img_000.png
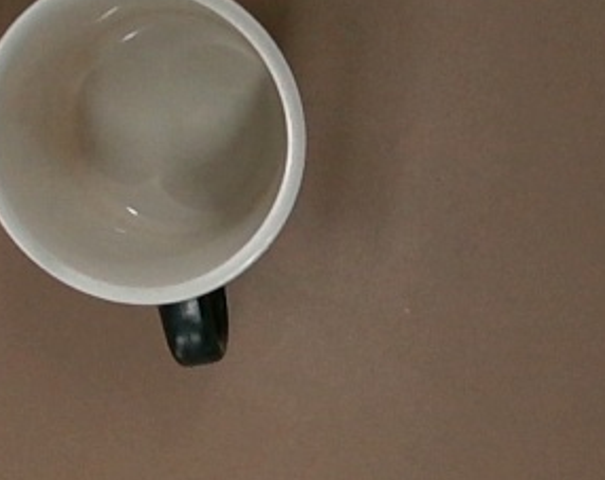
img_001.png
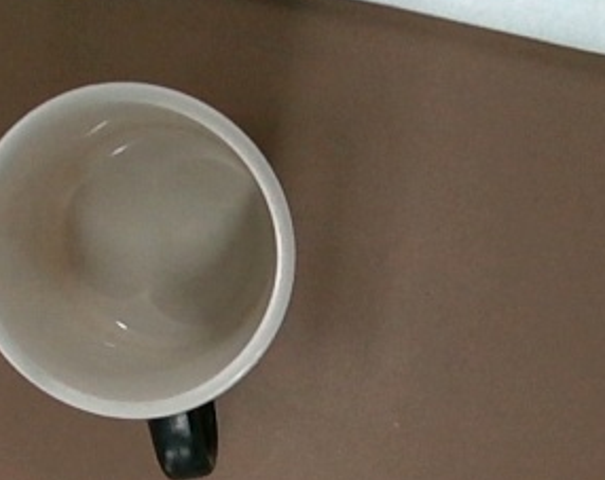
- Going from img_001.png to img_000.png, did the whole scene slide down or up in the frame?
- Up.
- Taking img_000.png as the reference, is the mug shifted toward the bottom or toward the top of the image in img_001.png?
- Toward the bottom.
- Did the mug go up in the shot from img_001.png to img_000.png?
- Yes.
